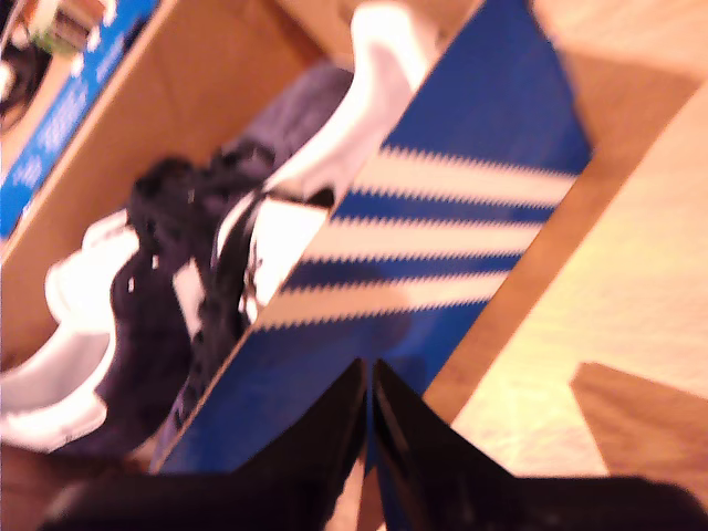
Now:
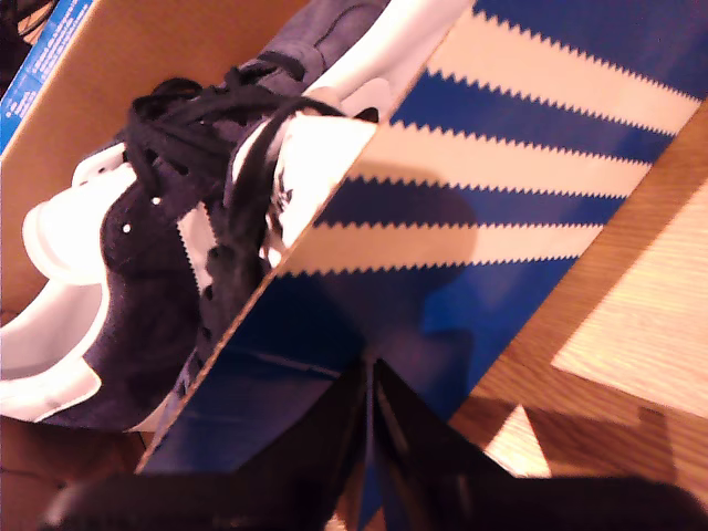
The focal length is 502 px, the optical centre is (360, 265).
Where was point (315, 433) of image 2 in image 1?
on the gripper
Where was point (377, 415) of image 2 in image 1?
on the gripper
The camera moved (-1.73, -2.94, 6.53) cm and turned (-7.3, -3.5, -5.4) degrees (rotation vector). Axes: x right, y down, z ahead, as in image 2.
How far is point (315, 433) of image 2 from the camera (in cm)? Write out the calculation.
Same point in image 1: it moves with the camera, so can't triangulate
Estimated depth ≈ 9.1 cm
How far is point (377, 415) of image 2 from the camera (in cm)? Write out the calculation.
Same point in image 1: it moves with the camera, so can't triangulate
Estimated depth ≈ 11.1 cm
